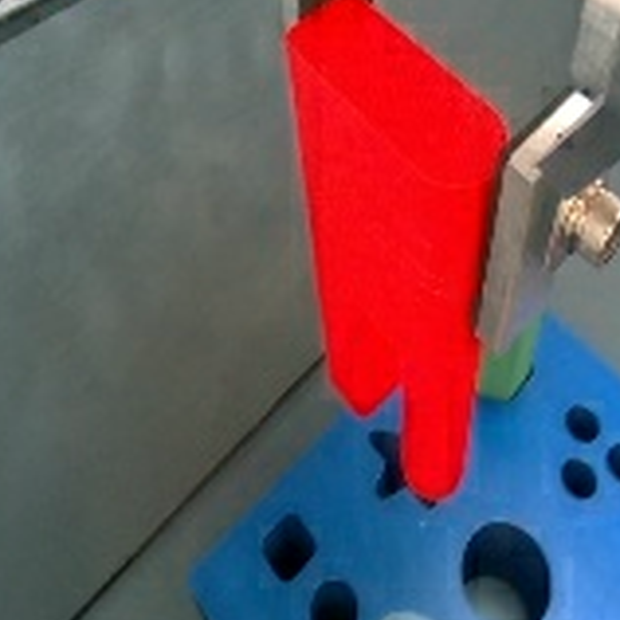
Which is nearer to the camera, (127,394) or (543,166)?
(543,166)

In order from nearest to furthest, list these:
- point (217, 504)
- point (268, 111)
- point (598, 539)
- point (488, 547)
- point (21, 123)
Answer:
point (598, 539), point (488, 547), point (21, 123), point (217, 504), point (268, 111)

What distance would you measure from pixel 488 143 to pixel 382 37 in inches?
1.28

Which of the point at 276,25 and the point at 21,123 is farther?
the point at 276,25

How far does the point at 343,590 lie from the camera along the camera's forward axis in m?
0.29

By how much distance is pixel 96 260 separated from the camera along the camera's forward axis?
347mm

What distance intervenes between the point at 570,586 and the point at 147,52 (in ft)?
1.02

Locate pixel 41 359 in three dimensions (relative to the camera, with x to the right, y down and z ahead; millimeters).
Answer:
(-139, 20, 334)

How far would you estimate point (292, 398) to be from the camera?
40.3 centimetres

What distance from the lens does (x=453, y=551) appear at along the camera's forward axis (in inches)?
11.38

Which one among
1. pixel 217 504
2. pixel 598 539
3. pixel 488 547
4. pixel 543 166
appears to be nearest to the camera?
pixel 543 166

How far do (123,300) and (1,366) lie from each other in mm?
65

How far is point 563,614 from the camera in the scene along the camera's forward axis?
0.27 meters

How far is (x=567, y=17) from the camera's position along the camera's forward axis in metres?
0.53

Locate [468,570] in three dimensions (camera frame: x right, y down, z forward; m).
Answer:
(0.083, 0.103, 0.313)

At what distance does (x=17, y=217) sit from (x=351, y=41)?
253 mm

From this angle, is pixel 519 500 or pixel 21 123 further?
pixel 21 123

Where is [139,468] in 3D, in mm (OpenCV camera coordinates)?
(-95, 67, 354)

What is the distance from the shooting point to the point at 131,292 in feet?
1.17

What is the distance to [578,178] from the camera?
0.11 meters

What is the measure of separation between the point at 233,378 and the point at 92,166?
0.391 ft

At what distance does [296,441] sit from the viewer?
1.266ft

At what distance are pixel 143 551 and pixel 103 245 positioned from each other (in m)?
0.13
